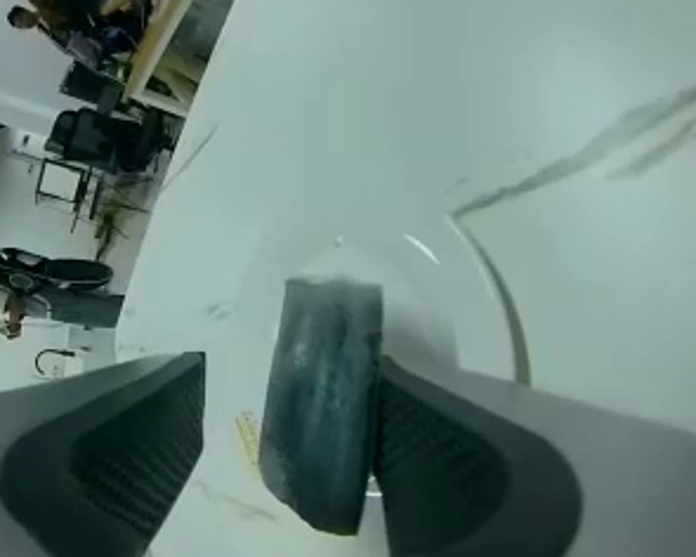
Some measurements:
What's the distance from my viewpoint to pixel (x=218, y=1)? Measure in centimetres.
183.5

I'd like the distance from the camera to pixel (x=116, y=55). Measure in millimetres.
1405

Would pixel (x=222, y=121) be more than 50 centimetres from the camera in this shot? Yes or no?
no

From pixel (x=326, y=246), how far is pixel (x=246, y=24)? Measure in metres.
0.293

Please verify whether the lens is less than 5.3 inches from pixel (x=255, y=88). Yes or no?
no

